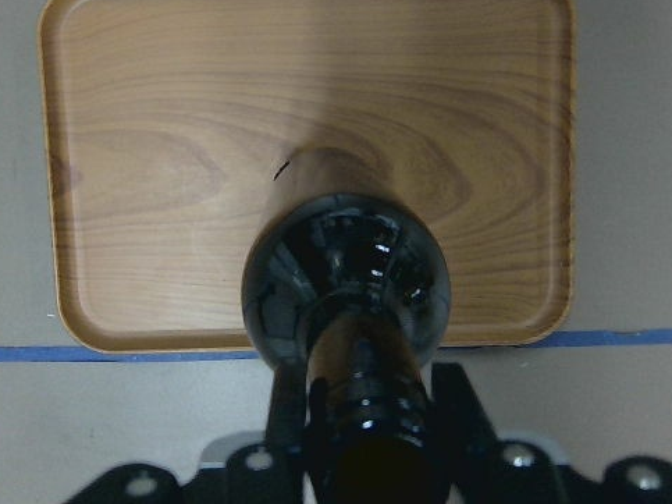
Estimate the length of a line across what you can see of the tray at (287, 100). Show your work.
Physical size ≈ 31.4 cm
Opposite edges: (48, 168), (574, 154)
Apparent size = √((574 − 48)² + (168 − 154)²) = 526 px
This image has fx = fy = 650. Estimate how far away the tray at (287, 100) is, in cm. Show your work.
Depth = focal length × physical size / apparent size = 650 × 31.4 / 526 = 38.8 cm
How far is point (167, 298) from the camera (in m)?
0.395
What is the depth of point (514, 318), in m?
0.395
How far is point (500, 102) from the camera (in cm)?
38.2
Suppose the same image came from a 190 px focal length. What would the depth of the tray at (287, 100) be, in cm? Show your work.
Depth = focal length × physical size / apparent size = 190 × 31.4 / 526 = 11.3 cm
